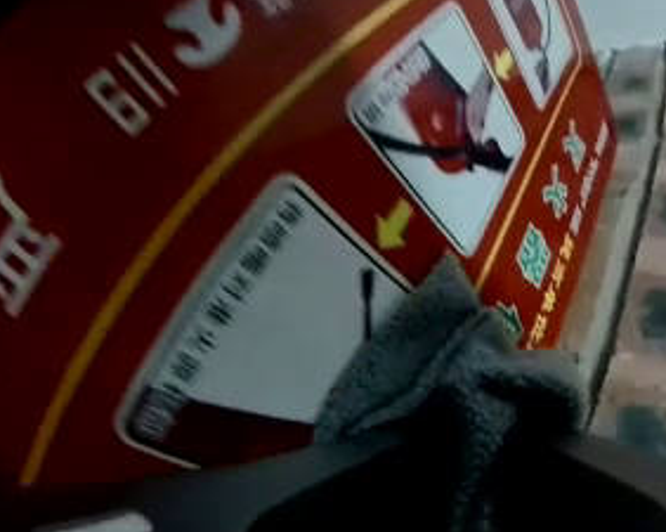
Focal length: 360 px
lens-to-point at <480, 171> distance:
11 cm
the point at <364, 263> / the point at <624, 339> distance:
14 cm
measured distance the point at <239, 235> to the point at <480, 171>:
8 cm
